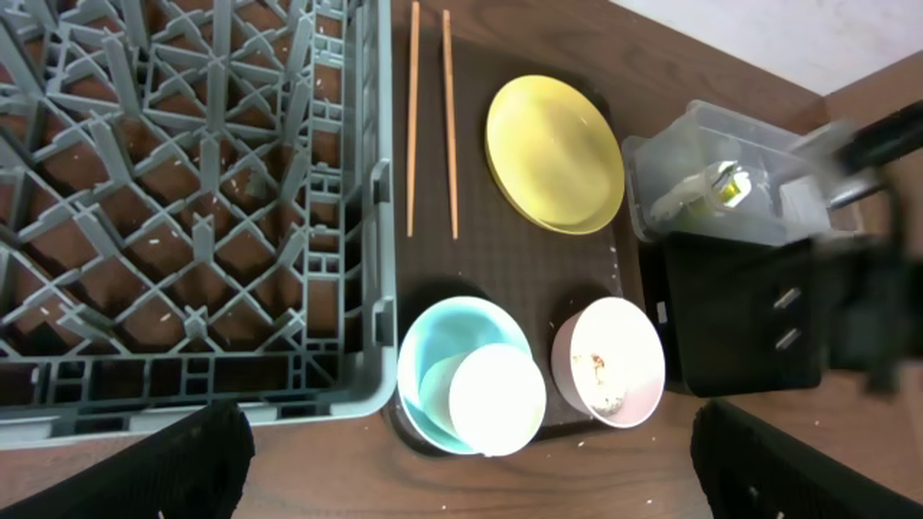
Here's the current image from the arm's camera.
Q1. Would you say my fingertips are to the left of the small white cup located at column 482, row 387?
A1. yes

Q2. Looking across the image horizontally, which side of the black tray located at column 542, row 271 are the gripper fingers on?
A2. left

Q3. Answer up or down. In the frame, which way is the black tray located at column 542, row 271 from the small white cup?
A3. up

Q4. Quick one: is the black tray located at column 542, row 271 closer to the lens than the small white cup, or farther?
A4. farther

